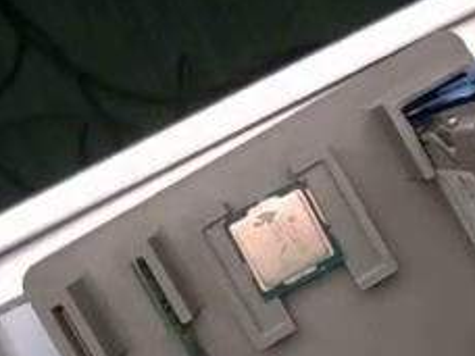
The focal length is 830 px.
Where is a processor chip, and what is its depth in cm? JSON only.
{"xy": [282, 238], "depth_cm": 32.7}
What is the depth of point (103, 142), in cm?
113.7
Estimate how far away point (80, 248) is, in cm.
33.7
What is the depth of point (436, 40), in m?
0.341
